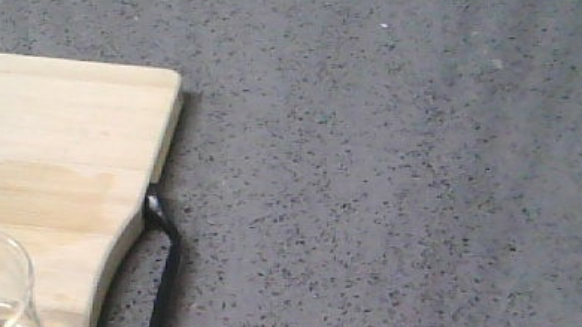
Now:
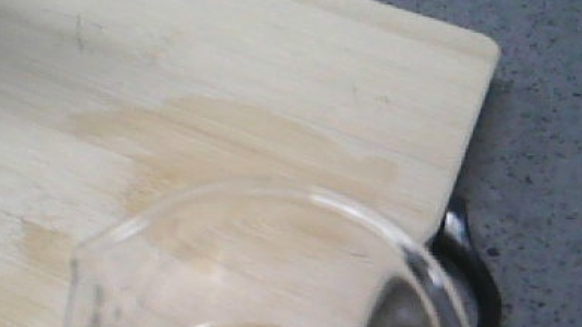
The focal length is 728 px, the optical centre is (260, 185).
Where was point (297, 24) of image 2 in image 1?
[42, 94]
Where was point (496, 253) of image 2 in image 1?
[190, 210]
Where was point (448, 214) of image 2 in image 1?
[148, 196]
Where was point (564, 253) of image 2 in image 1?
[231, 199]
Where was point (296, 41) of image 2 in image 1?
[42, 106]
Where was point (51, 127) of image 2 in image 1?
out of view
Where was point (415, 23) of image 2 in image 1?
[124, 72]
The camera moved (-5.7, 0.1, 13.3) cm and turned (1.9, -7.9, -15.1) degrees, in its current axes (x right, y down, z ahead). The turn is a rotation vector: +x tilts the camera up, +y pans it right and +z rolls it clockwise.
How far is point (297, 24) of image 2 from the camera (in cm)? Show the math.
In image 1: (42, 94)
Lens distortion: small
Corrected for the turn = (42, 94) rotated by (-1.9, 7.9, 15.1) degrees = (174, 81)
Parallax in x = 174 - 297 = -123 px
Pixels from centre = 174 - 260 = -86 px
Depth = (focal length * move right - pixels from centre * move ahead) / parallax = (728 * (-5.7) - (-86) * 13.3) / (-123) = (-4149.6 - (-1143.8)) / (-123) = -3005.8 / (-123) = 24.4 cm
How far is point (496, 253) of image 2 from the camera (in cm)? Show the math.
In image 1: (190, 210)
Lens distortion: small
Corrected for the turn = (190, 210) rotated by (-1.9, 7.9, 15.1) degrees = (282, 228)
Parallax in x = 282 - 496 = -214 px
Pixels from centre = 282 - 260 = 22 px
Depth = (focal length * move right - pixels from centre * move ahead) / parallax = (728 * (-5.7) - 22 * 13.3) / (-214) = (-4149.6 - 292.6) / (-214) = -4442.2 / (-214) = 20.8 cm
